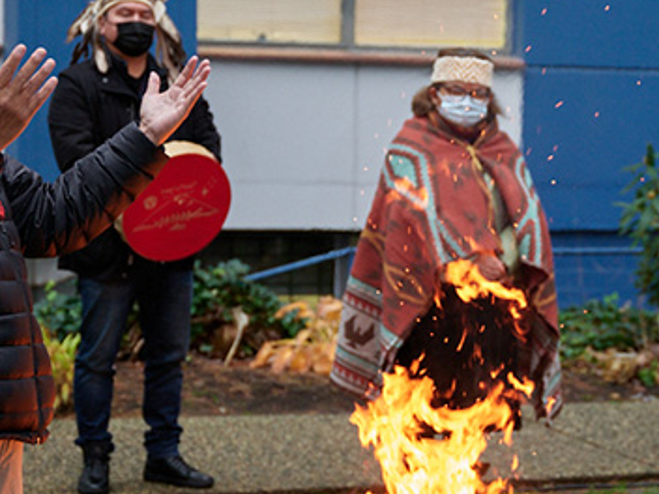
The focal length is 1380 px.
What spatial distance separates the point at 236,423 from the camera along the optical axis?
315 inches

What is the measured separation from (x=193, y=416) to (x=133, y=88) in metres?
2.74

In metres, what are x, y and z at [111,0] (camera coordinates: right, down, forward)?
(-0.94, -1.07, 6.20)

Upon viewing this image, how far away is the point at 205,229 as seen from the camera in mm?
5977

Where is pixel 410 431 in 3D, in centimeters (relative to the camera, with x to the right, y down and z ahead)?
(31, 70, 523)

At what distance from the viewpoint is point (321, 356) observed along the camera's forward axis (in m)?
9.67

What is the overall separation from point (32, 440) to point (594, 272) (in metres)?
8.85

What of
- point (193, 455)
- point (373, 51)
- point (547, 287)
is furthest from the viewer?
point (373, 51)

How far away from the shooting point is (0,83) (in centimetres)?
290

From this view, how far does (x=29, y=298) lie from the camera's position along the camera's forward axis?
3.46 metres

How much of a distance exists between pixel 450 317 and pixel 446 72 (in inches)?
41.0

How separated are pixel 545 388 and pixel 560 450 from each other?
4.72 feet

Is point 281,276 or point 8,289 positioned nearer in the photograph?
point 8,289

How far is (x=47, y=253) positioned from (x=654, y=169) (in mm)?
7535

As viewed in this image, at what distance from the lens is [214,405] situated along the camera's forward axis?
8743 mm

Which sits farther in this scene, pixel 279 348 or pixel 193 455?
pixel 279 348

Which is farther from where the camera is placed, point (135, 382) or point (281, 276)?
point (281, 276)

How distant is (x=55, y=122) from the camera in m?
6.15

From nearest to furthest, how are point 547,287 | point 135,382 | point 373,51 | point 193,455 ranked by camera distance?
point 547,287 < point 193,455 < point 135,382 < point 373,51

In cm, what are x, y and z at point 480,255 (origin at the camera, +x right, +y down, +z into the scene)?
(63, 3, 572)

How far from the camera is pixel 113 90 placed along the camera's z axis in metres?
6.17

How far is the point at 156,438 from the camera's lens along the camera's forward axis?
6.55m

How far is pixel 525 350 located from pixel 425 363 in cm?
49
